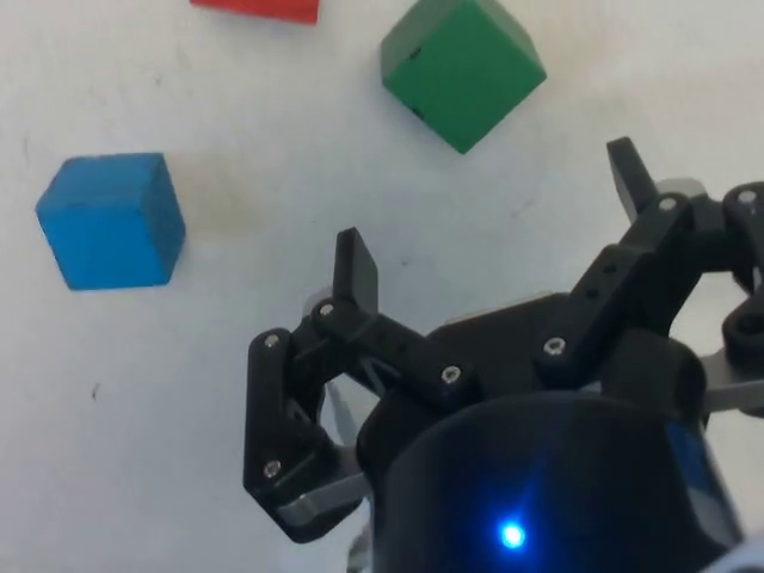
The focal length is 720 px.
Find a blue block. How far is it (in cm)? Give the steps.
Location: (111, 220)
Opposite edges: (41, 227), (181, 217)
Apparent span = sqrt((181 - 41)^2 + (227 - 217)^2) = 140 px
Real span: about 7.1 cm
Distance from the camera = focal length * real span / apparent span = 720 * 7.1 / 140 = 36.5 cm
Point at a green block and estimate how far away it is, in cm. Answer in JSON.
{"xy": [464, 71], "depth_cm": 30.1}
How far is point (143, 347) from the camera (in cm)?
46.0
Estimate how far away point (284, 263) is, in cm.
42.2
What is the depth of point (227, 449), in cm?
52.3
